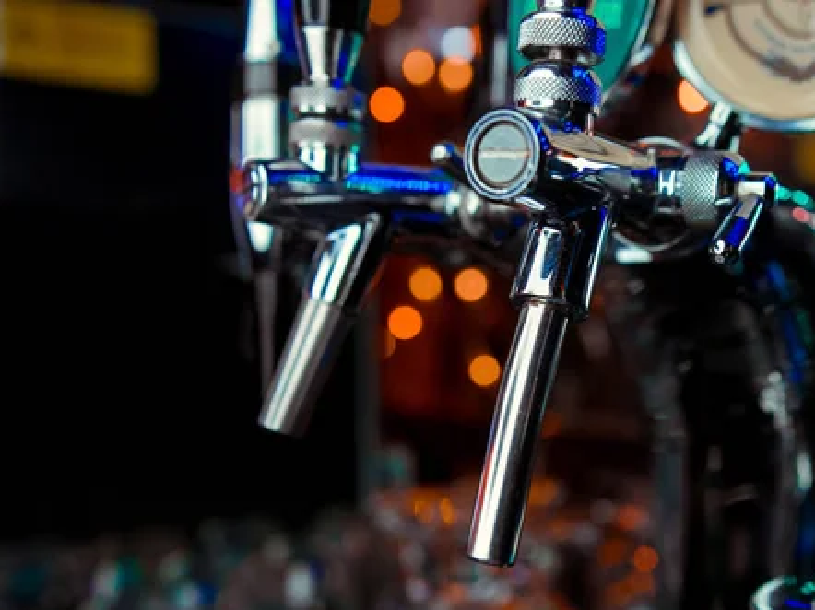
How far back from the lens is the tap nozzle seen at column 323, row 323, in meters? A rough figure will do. 0.57 m
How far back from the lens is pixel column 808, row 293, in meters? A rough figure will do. 0.60 m
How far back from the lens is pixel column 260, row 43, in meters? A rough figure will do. 0.63 m
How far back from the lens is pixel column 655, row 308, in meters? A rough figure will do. 0.61 m
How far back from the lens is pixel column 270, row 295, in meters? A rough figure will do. 0.66 m
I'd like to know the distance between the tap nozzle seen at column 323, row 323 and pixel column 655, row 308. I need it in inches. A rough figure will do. 5 in
